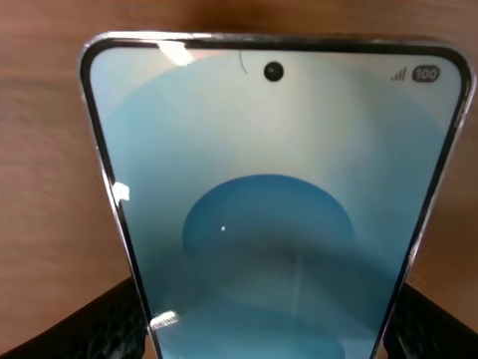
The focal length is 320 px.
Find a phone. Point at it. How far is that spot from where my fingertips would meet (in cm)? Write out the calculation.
Where the fingertips would meet: pixel (264, 294), depth: about 9.5 cm
Phone: pixel (274, 138), depth: about 6.5 cm
Ahead = object depth - fingertip depth = 6.5 - 9.5 = -3.0 cm
Right of the fingertips: about 0.2 cm
Down from the fingertips: about -4.2 cm
Distance = sqrt(ahead^2 + right^2 + down^2) = sqrt((-3.0)^2 + 0.2^2 + (-4.2)^2) = 5.2 cm
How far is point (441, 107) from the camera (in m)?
0.06
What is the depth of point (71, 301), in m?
0.15
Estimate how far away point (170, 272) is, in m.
0.08
